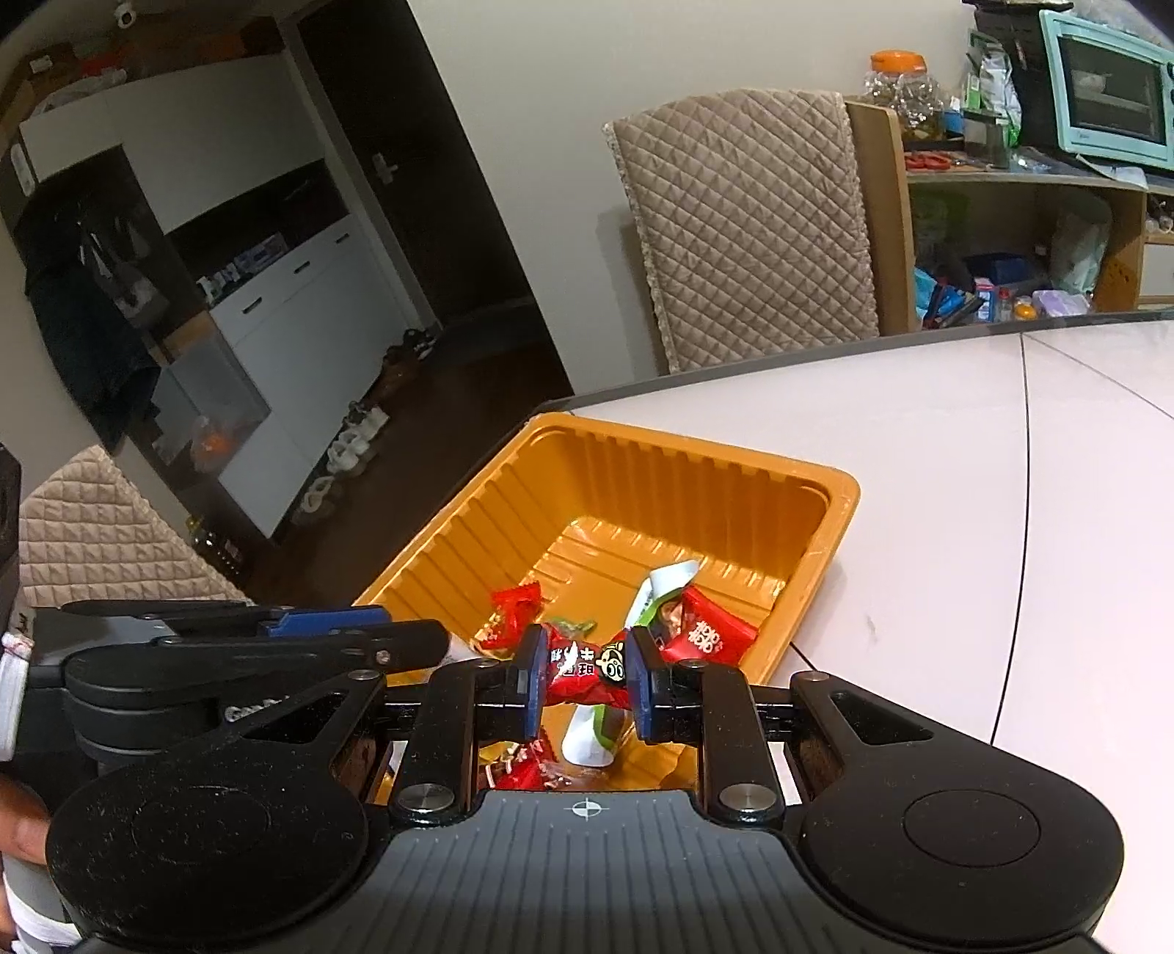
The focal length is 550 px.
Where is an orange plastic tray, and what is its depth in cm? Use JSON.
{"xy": [580, 505], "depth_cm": 37.2}
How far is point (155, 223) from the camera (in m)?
1.329
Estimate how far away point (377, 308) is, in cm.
257.8
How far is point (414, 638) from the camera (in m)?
0.191
